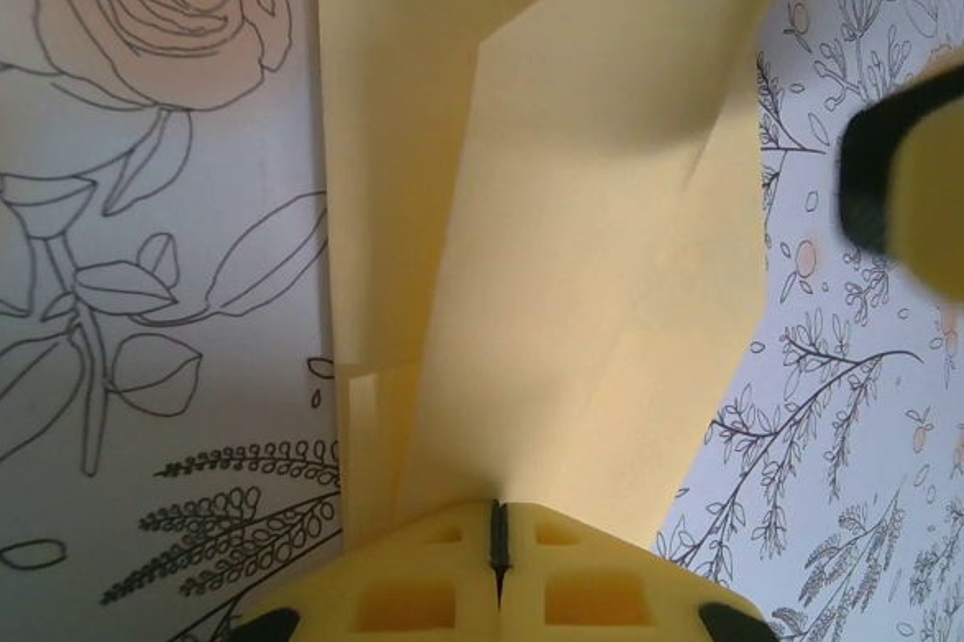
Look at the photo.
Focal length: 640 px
Measured left/right from the fingertips, the paper at (578, 235) sits 13 mm to the right.
Looking down the gripper's axis, the fingertips are behind the paper at (578, 235) by 26 mm.
Judging by the wrist camera, the tool tip reaches alignment with the paper at (578, 235) by moving up.
